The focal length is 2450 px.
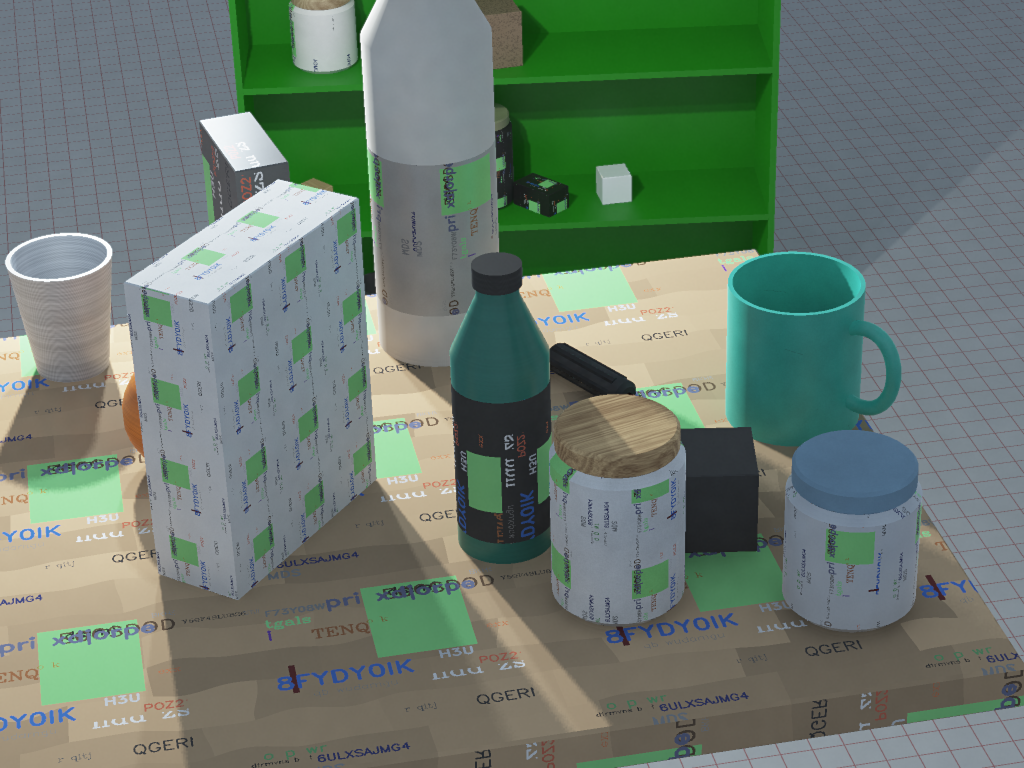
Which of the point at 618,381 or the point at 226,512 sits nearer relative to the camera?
the point at 226,512

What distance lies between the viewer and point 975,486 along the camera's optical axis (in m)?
3.20

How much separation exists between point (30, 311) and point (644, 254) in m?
1.99

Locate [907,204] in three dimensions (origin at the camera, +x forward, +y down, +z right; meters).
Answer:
(3.935, -0.288, 0.635)

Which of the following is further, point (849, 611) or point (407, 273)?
point (407, 273)

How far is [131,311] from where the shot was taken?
140.9 centimetres

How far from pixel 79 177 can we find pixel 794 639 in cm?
286.9

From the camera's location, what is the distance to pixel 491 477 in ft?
4.83

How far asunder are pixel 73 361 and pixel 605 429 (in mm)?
466

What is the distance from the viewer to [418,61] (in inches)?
63.09

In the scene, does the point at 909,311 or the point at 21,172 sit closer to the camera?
the point at 909,311

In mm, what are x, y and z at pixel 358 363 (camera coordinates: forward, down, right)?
(1535, -13, -96)

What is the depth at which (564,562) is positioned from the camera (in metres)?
1.43

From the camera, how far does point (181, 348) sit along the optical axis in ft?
4.60

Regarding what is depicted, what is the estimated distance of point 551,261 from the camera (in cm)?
360.0

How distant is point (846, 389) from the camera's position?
1605 millimetres

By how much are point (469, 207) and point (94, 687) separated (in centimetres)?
44.5
